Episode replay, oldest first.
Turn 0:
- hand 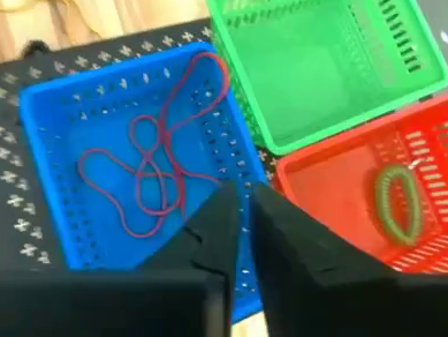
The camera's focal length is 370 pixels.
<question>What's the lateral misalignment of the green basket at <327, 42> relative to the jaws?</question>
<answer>3.3 inches right</answer>
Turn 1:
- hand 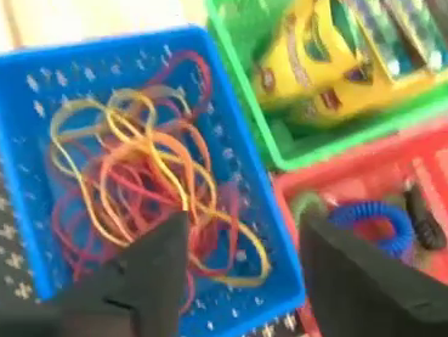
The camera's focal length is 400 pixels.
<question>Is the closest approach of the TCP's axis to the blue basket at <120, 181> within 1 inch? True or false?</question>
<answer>False</answer>
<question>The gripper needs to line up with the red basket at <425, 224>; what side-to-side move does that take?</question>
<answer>5.0 inches right</answer>
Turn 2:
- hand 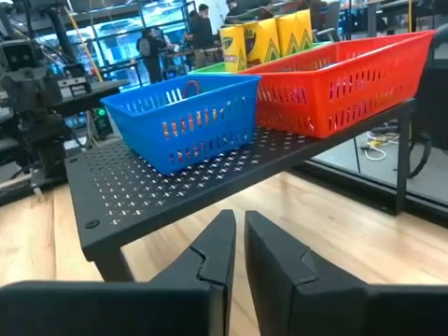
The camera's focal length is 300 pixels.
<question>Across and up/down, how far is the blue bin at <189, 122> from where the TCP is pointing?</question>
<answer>1.2 inches left, 0.4 inches up</answer>
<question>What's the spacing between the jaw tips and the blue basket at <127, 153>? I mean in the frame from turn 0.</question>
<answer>About 6.3 inches</answer>
